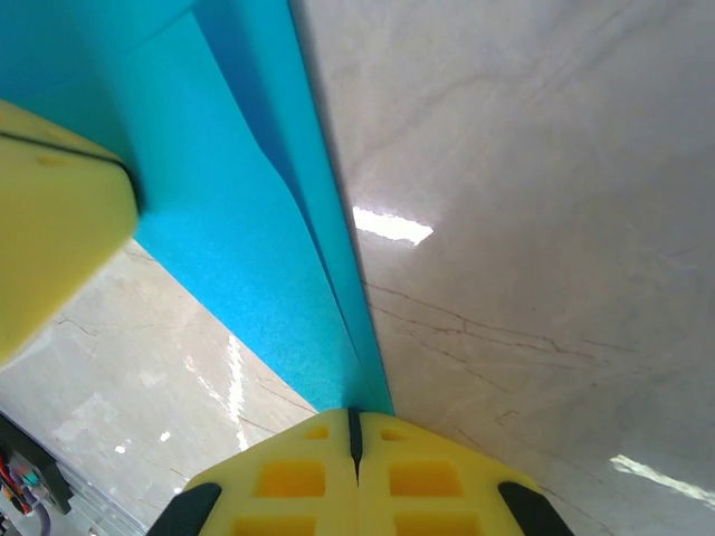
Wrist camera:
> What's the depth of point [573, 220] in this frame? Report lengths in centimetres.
5.1
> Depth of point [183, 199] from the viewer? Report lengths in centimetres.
8.5
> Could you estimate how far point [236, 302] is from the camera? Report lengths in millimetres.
93
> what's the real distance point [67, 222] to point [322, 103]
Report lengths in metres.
0.051
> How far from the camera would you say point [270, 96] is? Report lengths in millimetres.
63
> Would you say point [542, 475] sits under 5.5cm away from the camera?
no
